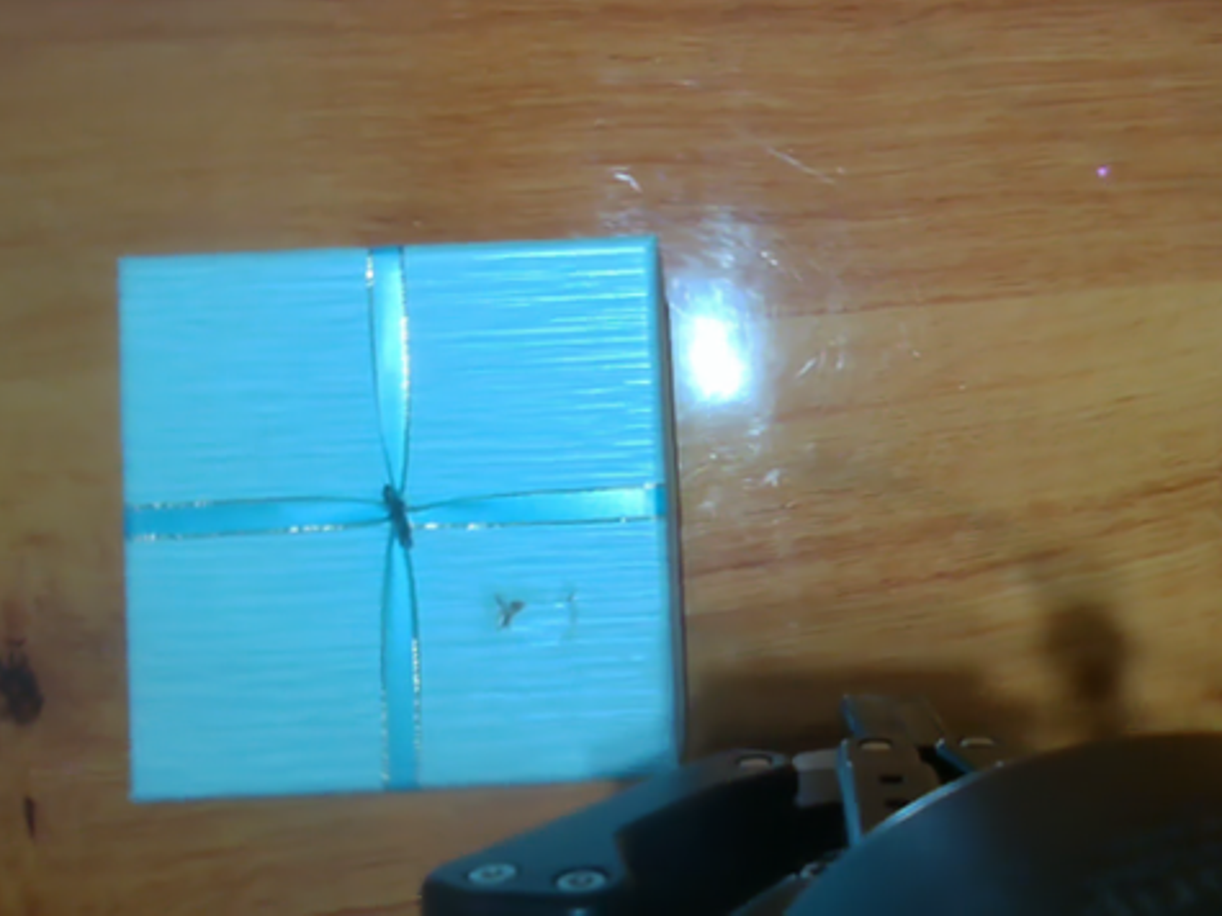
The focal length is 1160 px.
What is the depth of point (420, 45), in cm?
40.3
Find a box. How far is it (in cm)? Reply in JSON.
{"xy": [402, 567], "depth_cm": 32.0}
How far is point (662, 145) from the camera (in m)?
0.401
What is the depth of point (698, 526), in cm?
39.7
